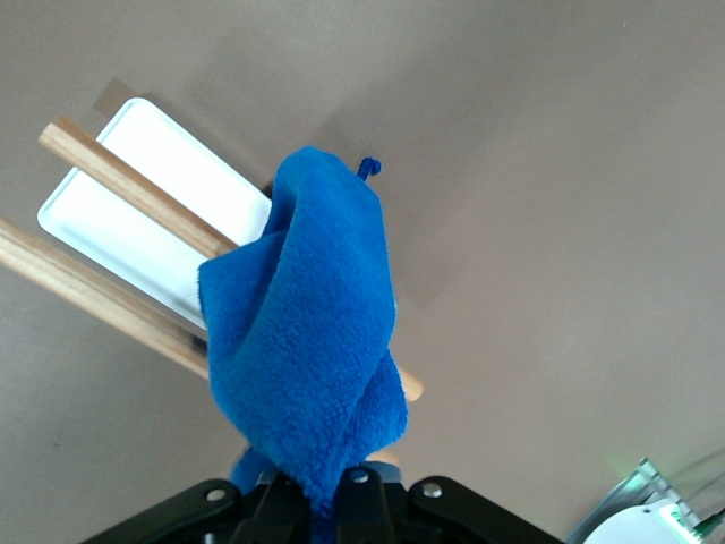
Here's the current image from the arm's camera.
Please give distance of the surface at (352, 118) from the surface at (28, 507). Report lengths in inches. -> 15.0 in
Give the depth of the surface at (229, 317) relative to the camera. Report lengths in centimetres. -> 16.1 cm
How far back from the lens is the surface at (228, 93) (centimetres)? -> 28.9 cm
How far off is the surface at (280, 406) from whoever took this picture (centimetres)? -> 13.1 cm
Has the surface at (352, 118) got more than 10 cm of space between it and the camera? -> yep
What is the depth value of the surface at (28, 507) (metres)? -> 0.332 m
